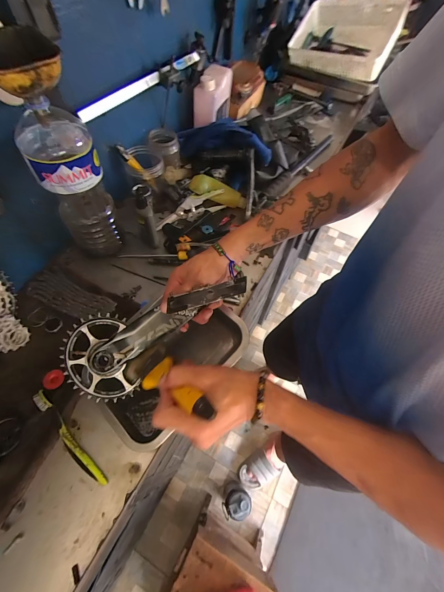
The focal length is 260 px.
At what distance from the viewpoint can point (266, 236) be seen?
0.39 metres

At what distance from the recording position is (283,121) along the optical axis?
90.2 cm

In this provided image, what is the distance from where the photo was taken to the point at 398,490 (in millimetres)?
254

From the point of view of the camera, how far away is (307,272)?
1.73 meters

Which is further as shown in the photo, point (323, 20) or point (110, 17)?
point (323, 20)

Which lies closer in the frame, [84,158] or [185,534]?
[84,158]

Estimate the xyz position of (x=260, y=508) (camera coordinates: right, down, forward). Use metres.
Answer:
(0.163, 0.891, 1.112)

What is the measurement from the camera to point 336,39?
1.02 meters

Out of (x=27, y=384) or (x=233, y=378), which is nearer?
(x=233, y=378)

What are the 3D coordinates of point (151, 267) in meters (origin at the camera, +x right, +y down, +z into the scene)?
(-0.159, -0.064, 0.598)

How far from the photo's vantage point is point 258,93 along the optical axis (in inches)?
35.37

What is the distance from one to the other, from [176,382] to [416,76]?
407 mm

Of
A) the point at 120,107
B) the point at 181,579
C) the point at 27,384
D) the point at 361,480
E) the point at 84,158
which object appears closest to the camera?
the point at 361,480

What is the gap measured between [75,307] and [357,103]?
1230mm

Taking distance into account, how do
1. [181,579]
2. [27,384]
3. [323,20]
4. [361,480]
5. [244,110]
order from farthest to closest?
1. [323,20]
2. [244,110]
3. [181,579]
4. [27,384]
5. [361,480]

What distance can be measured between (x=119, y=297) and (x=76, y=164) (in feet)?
0.83

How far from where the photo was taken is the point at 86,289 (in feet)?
1.82

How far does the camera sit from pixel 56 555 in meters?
0.36

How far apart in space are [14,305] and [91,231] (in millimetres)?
196

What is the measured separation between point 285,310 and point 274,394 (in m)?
1.29

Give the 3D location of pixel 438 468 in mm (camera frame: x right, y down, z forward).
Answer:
(204, 162, 249)

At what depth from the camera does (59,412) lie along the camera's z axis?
434 millimetres

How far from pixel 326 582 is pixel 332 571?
0.147 ft
